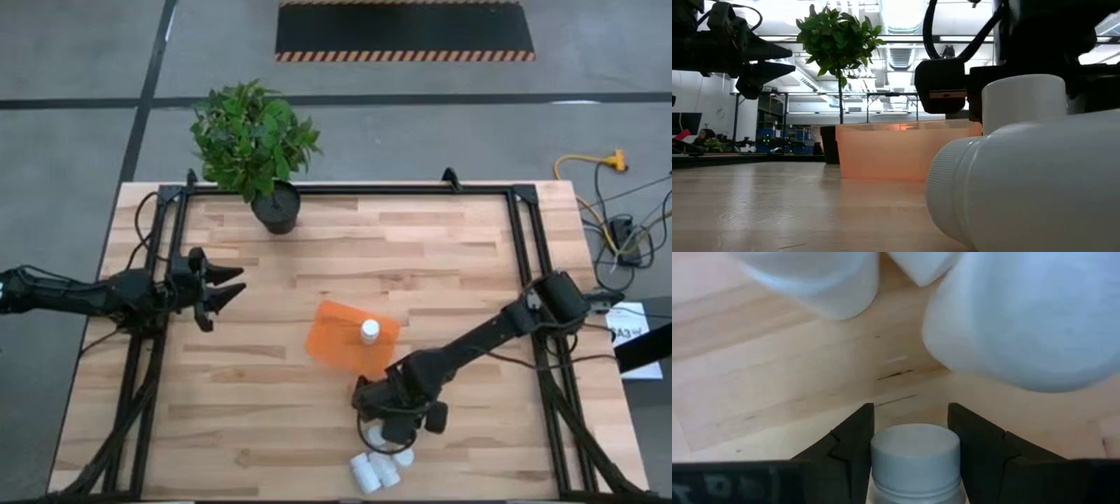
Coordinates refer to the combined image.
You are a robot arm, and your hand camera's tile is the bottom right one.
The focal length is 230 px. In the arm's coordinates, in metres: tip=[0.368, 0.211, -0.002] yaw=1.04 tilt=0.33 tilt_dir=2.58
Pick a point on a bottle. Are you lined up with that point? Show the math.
Bottle: pixel (916, 455)
Going straight down, the gripper lands at: (915, 416)
Gap right in the picture ≈ -0.003 m
Gap up in the picture ≈ -0.006 m
Picture right, in the arm's axes = (cos(yaw), sin(yaw)) = (cos(1.04), sin(1.04)) = (0.506, 0.862)
Picture up, in the arm's axes = (-sin(yaw), cos(yaw)) = (-0.862, 0.506)
Move = gap right × picture right + gap up × picture up = -0.003 × (0.506, 0.862) + (-0.006) × (-0.862, 0.506) = (0.004, -0.006) m
New position = tip + move = (0.368, 0.211) + (0.004, -0.006) = (0.372, 0.205) m
Distance to move = √(0.004² + (-0.006)²) = 0.007 m
Lined up (within 0.02 m)? 0.007 < 0.02, so yes
